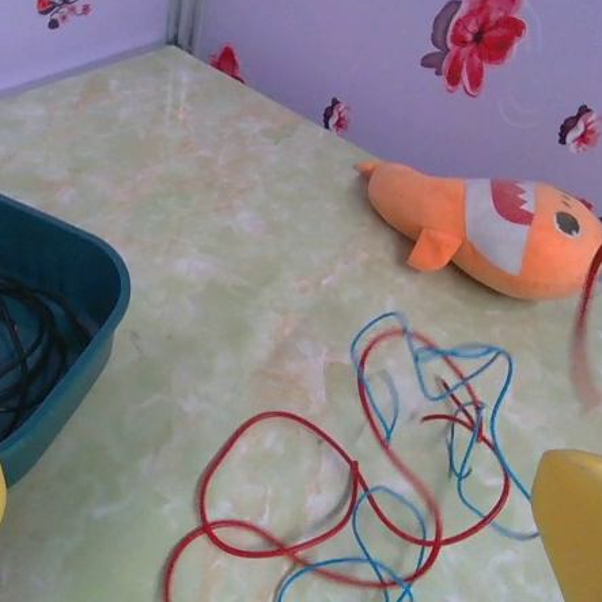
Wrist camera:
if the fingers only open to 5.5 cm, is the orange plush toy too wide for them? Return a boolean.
true
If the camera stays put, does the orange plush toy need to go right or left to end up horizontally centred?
left
